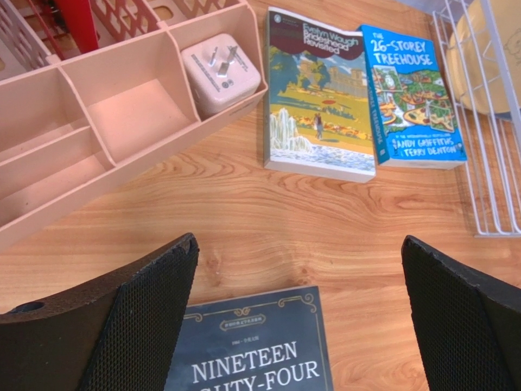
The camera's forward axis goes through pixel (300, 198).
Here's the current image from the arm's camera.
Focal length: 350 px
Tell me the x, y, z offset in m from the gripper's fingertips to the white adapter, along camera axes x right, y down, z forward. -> -0.067, -0.131, 0.156
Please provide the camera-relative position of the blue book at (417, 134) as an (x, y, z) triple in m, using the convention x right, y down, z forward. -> 0.152, -0.083, 0.456
